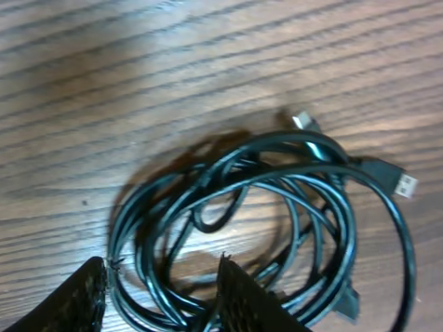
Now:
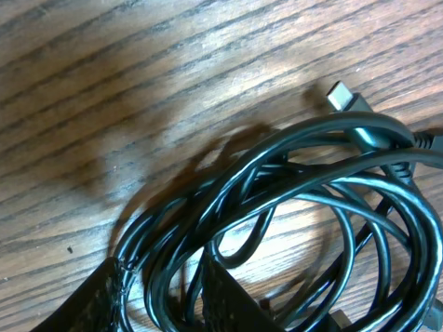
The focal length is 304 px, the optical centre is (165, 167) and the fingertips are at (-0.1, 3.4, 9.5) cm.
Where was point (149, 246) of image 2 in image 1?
[147, 210]
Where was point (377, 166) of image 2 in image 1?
[318, 169]
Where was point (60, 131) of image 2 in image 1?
[99, 108]
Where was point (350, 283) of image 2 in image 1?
[293, 272]
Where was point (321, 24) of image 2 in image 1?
[294, 68]
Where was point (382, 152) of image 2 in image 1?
[323, 161]
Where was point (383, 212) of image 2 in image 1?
[322, 211]
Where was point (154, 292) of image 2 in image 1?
[144, 250]
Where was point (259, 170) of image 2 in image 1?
[238, 160]
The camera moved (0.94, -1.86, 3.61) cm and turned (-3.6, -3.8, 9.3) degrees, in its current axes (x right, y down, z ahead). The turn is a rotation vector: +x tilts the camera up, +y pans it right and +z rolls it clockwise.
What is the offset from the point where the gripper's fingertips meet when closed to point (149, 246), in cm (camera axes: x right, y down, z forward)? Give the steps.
Same point in image 1: (147, 210)
Lens distortion: small
Corrected for the turn = (147, 210) rotated by (3.6, 3.8, -9.3) degrees = (173, 191)
Parallax in y = 191 - 246 = -55 px
Pixels from centre = 191 - 167 = 24 px
Depth = (focal length * move down - pixels from centre * move ahead) / parallax = (304 * (-1.86) - 24 * 3.61) / (-55) = (-565.44 - 86.64) / (-55) = -652.08 / (-55) = 11.9 cm
Right of the camera = (x - centre x) * depth / focal length = (149 - 165) * 11.9 / 304 = -0.6 cm
Down from the camera = (y - centre y) * depth / focal length = (246 - 167) * 11.9 / 304 = 3.1 cm
Offset = (right, down, depth) - fingertips = (-0.6, 3.1, 11.9) - (-0.1, 3.4, 9.5) = (-0.5, -0.3, 2.4) cm
Between the fingers? no
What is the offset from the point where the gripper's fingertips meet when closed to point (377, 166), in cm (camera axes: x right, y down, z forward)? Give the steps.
Same point in image 1: (318, 169)
Lens distortion: small
Corrected for the turn = (318, 169) rotated by (3.6, 3.8, -9.3) degrees = (341, 122)
Parallax in y = 122 - 166 = -44 px
Pixels from centre = 122 - 167 = -45 px
Depth = (focal length * move down - pixels from centre * move ahead) / parallax = (304 * (-1.86) - (-45) * 3.61) / (-44) = (-565.44 - (-162.45)) / (-44) = -402.99 / (-44) = 9.2 cm
Right of the camera = (x - centre x) * depth / focal length = (377 - 165) * 9.2 / 304 = 6.4 cm
Down from the camera = (y - centre y) * depth / focal length = (166 - 167) * 9.2 / 304 = 0.0 cm
Offset = (right, down, depth) - fingertips = (6.4, 0.0, 9.2) - (-0.1, 3.4, 9.5) = (6.5, -3.4, -0.3) cm
Between the fingers? no
